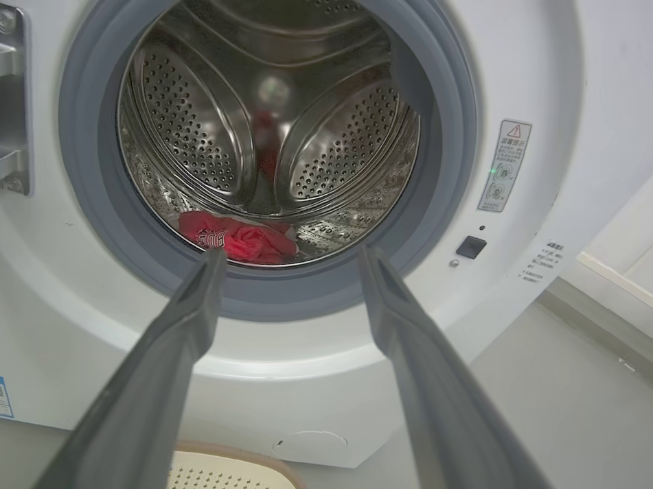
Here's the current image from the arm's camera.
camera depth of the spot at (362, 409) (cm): 47
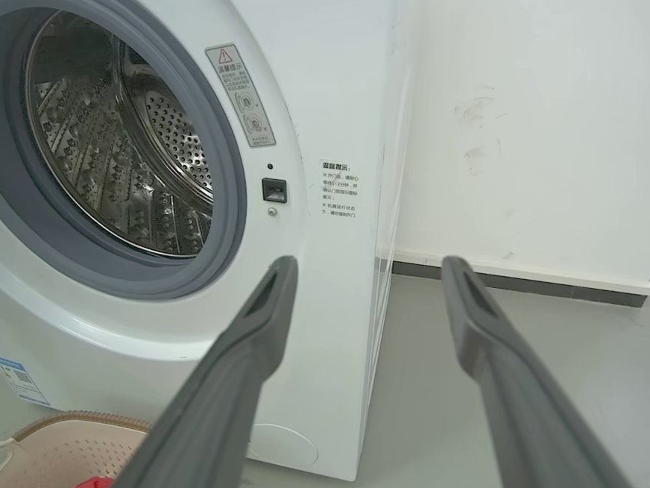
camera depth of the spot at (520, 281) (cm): 94
